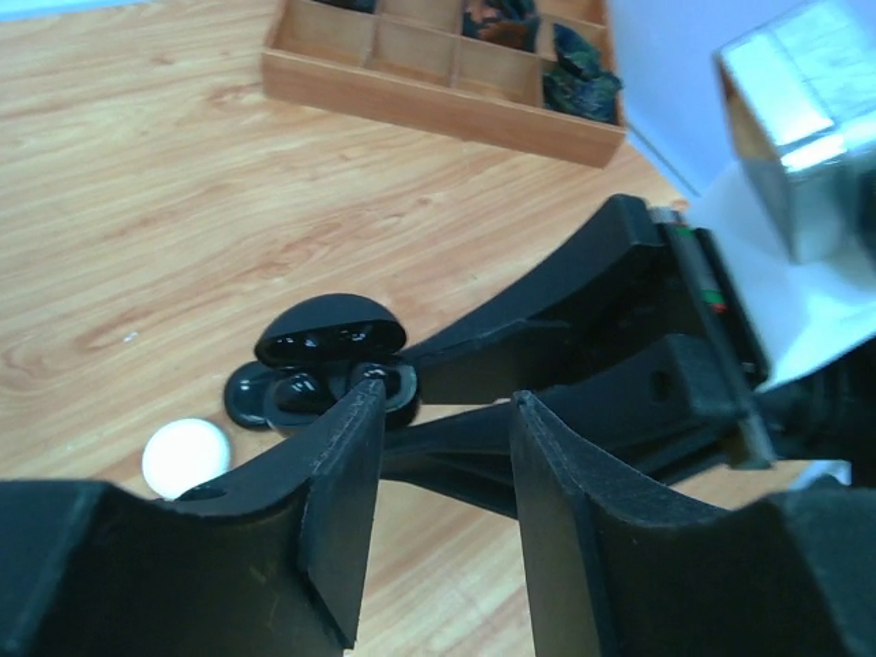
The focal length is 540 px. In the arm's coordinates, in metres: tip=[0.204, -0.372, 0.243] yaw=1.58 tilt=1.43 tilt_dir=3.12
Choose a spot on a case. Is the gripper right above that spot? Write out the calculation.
Case: pixel (329, 367)
Going straight down, the gripper lands at: (429, 426)
Gap right in the picture: about -0.033 m
Gap up in the picture: about 0.013 m
Picture right, in the arm's axes = (cos(yaw), sin(yaw)) = (cos(1.58), sin(1.58)) = (-0.009, 1.000)
Picture up, in the arm's axes = (-sin(yaw), cos(yaw)) = (-1.000, -0.009)
Move = gap right * picture right + gap up * picture up = -0.033 * (-0.009, 1.000) + 0.013 * (-1.000, -0.009) = (-0.013, -0.033) m
Goal = tip + move = (0.204, -0.372) + (-0.013, -0.033) = (0.191, -0.405) m
Length of the move = sqrt((-0.013)^2 + (-0.033)^2) = 0.035 m
Lined up (within 0.02 m)? 0.035 >= 0.02, so no
